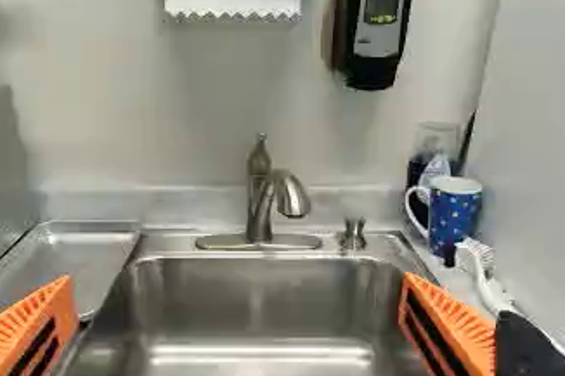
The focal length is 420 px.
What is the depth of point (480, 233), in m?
0.78
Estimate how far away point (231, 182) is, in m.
0.93
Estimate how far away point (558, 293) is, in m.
0.58
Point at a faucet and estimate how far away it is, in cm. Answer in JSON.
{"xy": [274, 188], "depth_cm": 65.2}
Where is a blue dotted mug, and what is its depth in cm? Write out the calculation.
Position in the image: (451, 196)
Edge pixels: (426, 187), (472, 234)
Size in the image = sqrt((472 - 426)^2 + (234 - 187)^2) = 66 px
Real size: about 11.8 cm
Distance from the camera = focal length * real size / size in the image = 420 * 11.8 / 66 = 75.1 cm
